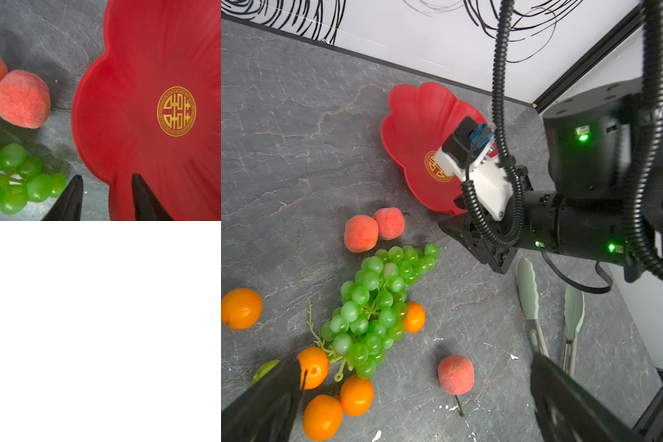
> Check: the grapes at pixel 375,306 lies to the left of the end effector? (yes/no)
yes
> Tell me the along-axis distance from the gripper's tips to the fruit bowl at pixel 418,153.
37.0 centimetres
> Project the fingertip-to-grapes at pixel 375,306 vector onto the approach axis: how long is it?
13.6 centimetres
